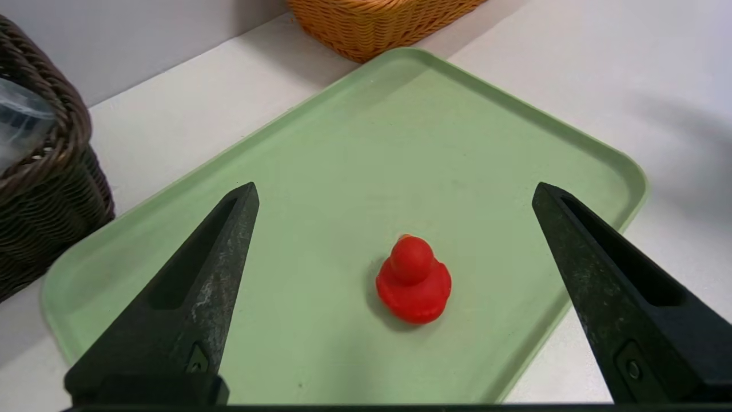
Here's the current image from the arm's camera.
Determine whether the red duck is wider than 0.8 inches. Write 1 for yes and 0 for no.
1
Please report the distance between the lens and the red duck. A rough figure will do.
9 inches
